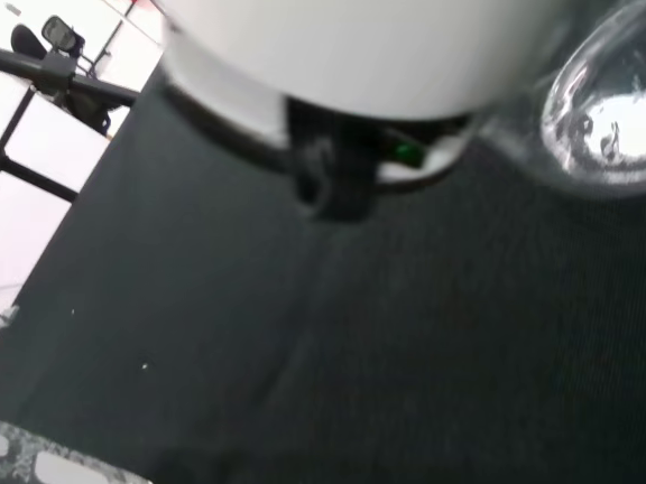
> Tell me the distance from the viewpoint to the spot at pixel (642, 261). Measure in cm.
Approx. 12.1 centimetres
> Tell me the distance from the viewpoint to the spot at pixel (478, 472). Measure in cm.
Approx. 12.4 centimetres
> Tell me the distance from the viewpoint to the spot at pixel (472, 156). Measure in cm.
Approx. 18.0 centimetres
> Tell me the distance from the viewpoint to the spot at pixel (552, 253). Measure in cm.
Approx. 13.9 centimetres
